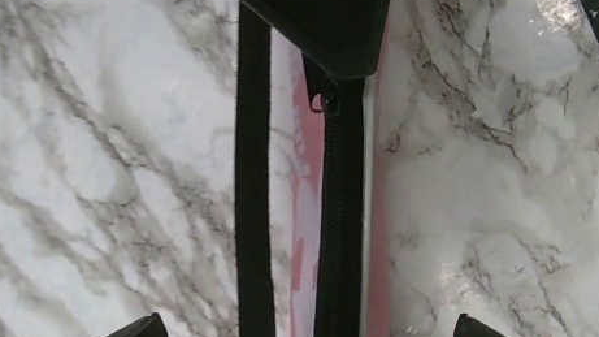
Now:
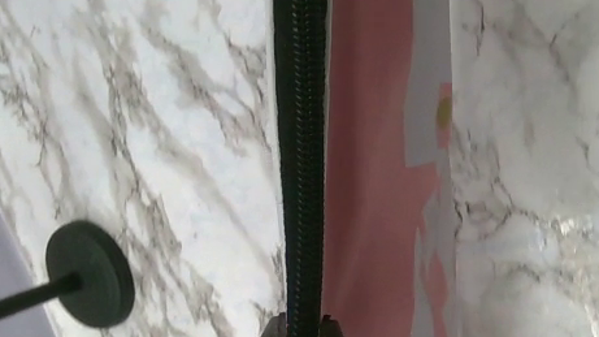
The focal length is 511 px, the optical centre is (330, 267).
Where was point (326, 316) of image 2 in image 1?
moved
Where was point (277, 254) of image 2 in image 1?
out of view
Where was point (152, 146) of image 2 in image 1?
[14, 295]
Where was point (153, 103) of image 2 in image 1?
[11, 255]
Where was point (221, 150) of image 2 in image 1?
[82, 292]
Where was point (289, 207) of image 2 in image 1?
moved
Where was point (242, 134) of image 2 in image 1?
[100, 277]
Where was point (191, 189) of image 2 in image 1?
[57, 331]
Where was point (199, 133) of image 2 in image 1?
[59, 279]
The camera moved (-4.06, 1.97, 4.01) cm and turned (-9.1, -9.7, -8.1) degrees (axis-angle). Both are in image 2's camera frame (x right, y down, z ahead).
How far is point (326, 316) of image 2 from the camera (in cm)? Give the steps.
Match in image 1: it moved, so can't triangulate
Depth by eye ≈ 14.3 cm
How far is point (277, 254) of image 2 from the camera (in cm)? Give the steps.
Match in image 1: out of view, so can't triangulate
Depth by eye ≈ 39.3 cm
